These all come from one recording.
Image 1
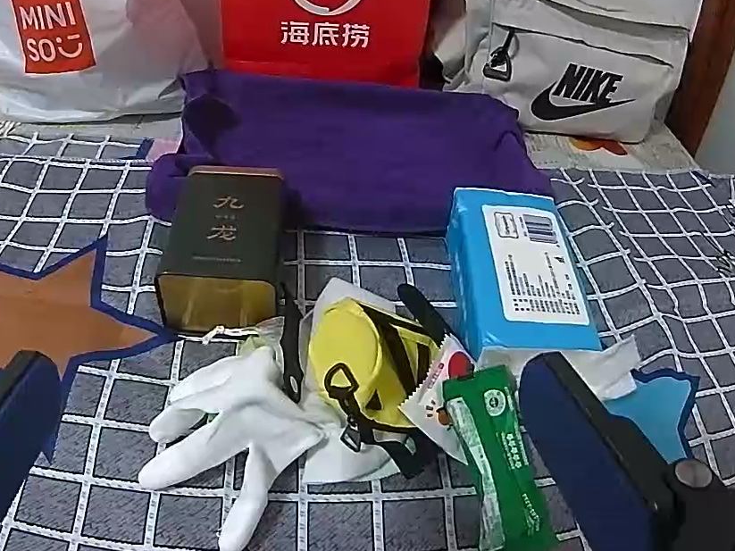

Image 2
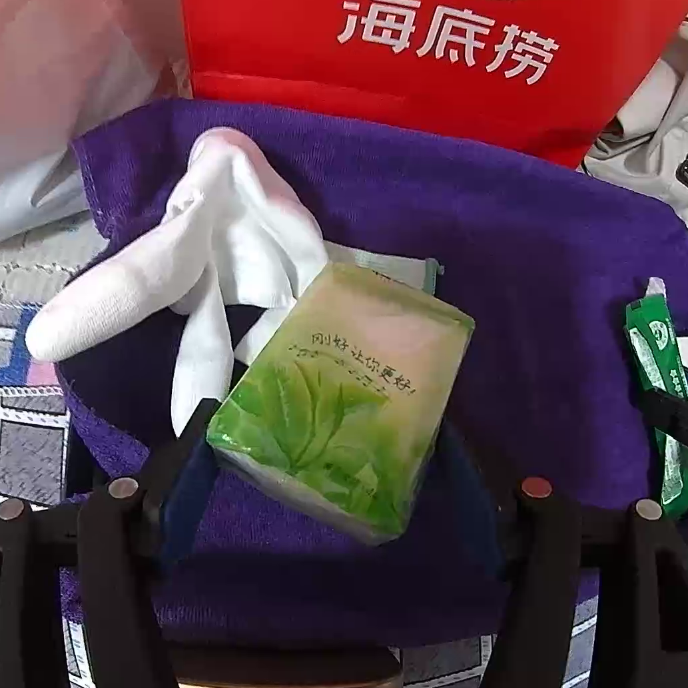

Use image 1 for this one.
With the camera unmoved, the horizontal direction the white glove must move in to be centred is right.
